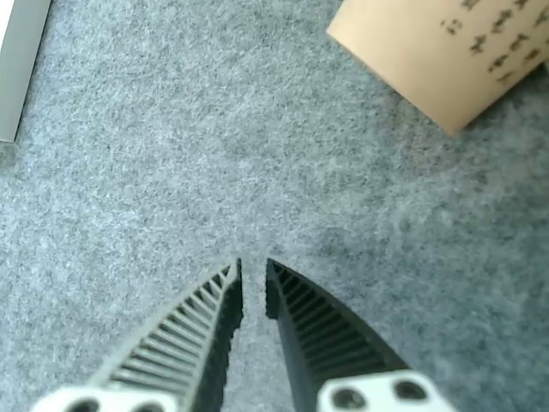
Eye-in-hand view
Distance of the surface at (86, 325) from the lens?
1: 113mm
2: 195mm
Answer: 2
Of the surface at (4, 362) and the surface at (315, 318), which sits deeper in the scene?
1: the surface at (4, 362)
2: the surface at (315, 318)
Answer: 1
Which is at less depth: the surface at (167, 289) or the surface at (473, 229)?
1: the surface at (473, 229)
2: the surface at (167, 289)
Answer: 1
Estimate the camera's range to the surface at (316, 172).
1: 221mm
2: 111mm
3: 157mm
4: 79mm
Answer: 3
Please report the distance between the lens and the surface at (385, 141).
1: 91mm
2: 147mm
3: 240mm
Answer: 2
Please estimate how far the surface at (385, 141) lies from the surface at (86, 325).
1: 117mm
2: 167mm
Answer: 2
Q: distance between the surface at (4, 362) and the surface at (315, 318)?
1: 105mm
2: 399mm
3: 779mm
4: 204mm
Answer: 4
